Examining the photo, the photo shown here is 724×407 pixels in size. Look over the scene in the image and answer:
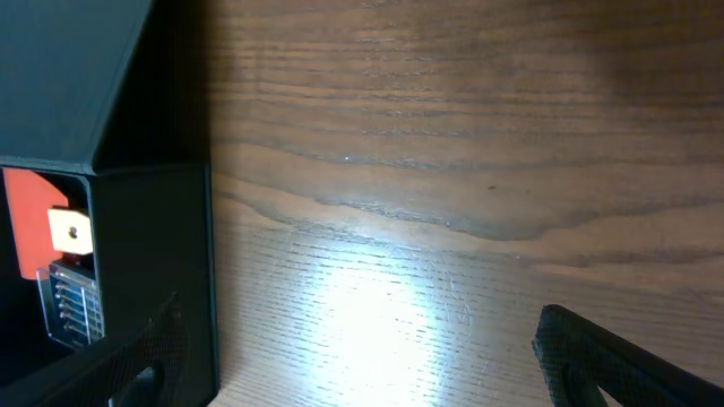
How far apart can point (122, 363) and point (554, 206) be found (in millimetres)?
189

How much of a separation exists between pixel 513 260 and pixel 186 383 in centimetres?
23.2

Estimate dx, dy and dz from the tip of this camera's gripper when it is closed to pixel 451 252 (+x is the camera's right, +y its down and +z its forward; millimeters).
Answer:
(53, -6, 113)

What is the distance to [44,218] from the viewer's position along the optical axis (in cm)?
28.3

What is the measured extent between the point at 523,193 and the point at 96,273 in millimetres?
224

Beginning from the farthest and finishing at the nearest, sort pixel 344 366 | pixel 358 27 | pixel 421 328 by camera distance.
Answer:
1. pixel 344 366
2. pixel 421 328
3. pixel 358 27

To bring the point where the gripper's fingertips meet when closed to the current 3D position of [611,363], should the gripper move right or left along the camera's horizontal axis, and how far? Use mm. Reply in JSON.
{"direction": "right", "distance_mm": 48}

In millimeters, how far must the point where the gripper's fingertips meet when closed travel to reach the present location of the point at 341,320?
151

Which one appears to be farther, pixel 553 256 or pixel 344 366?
pixel 344 366

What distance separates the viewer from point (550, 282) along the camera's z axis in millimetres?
194

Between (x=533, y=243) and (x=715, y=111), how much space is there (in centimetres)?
9.5

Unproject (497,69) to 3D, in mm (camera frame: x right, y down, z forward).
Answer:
(70, -67, 184)

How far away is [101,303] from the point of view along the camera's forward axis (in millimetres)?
192

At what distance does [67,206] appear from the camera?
274 mm

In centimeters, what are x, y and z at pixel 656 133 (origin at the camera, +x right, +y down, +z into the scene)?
(13.8, -3.1, 16.8)

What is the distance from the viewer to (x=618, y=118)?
172 millimetres

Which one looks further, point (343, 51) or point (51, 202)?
point (51, 202)

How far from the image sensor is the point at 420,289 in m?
0.218

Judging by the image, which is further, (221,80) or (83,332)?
(83,332)

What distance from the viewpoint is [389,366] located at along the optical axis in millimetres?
234

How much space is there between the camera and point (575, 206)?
184mm

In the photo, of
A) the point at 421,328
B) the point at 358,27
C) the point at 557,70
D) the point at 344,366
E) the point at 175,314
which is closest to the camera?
the point at 175,314

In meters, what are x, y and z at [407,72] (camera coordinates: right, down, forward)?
(0.027, -0.070, 0.198)

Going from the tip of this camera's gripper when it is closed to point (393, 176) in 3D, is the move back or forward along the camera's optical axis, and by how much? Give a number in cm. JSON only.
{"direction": "forward", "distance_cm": 11.6}

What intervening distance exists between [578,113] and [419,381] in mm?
178

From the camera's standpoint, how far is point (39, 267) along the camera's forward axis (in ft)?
0.957

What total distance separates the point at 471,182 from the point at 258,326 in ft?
0.580
